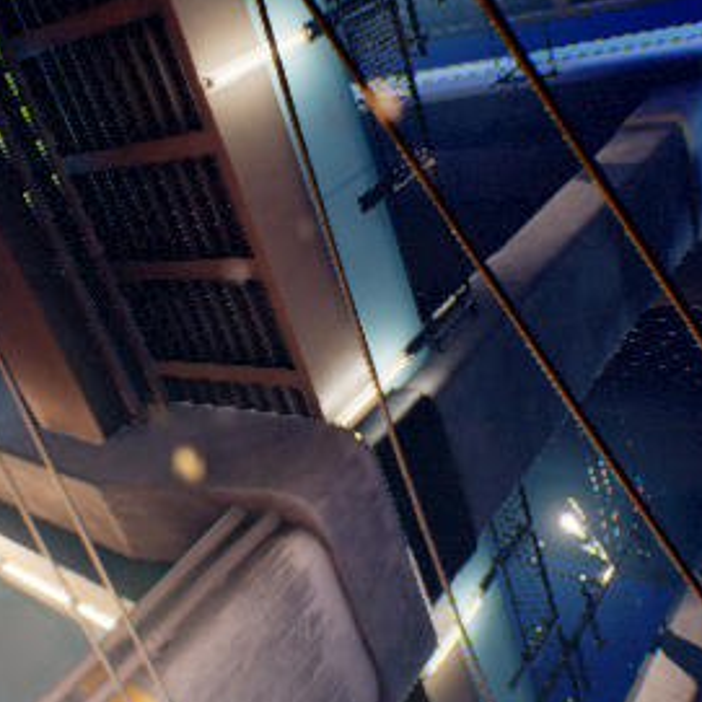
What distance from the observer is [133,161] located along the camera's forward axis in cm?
1089

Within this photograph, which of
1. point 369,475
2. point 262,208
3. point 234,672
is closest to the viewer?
point 234,672

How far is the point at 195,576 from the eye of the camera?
1042 cm

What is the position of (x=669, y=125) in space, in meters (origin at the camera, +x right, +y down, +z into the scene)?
(7.08, -5.12, 19.22)

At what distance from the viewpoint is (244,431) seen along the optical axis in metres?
12.0

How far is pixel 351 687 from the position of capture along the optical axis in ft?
37.6

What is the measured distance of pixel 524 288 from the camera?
14644 mm

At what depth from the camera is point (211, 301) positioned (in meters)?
12.1

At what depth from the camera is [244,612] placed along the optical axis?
32.4 ft

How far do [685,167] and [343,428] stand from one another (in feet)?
40.8

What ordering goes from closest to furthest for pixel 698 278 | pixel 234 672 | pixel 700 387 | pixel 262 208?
pixel 234 672 → pixel 262 208 → pixel 698 278 → pixel 700 387

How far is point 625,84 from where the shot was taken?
865 inches

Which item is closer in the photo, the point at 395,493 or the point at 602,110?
the point at 395,493

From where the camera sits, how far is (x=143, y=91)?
1061 centimetres

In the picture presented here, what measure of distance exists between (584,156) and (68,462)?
11.6 metres

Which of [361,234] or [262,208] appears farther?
[361,234]

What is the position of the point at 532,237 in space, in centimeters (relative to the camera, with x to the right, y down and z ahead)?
(341, -223, 1628)

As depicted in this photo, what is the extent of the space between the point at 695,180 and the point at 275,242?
43.5 feet

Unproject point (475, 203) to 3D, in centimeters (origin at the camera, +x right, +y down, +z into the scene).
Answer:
(378, -469, 2631)

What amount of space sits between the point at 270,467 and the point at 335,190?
12.8 ft

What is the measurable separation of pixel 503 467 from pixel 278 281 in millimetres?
5717

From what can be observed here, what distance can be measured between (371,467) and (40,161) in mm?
6455

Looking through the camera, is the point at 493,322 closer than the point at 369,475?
No
